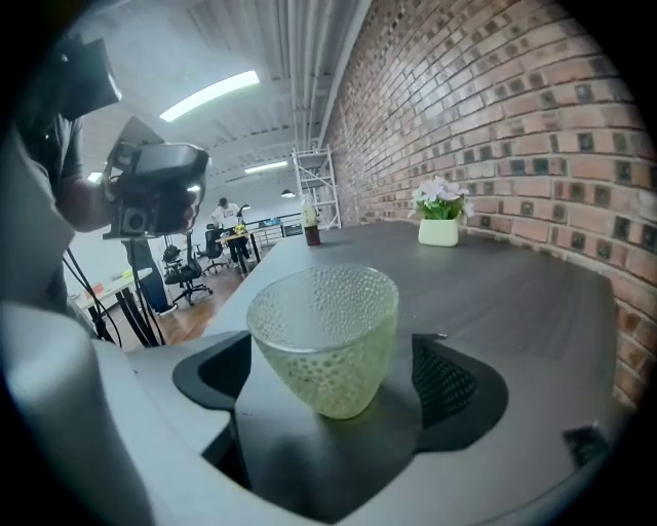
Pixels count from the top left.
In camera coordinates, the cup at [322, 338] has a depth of 9.9 cm.
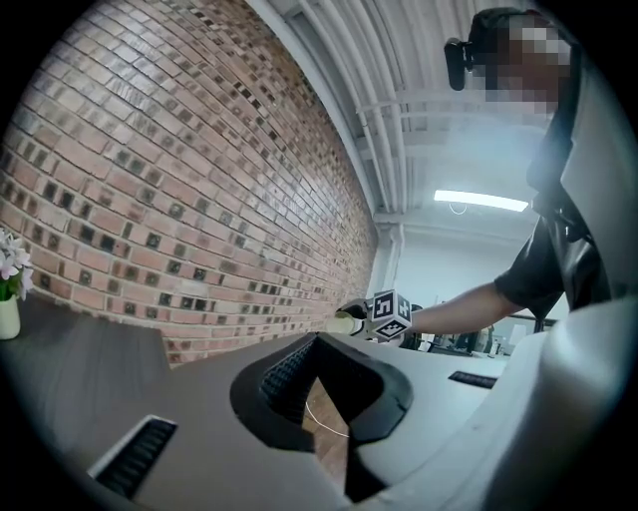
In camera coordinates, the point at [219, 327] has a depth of 56.2 cm.
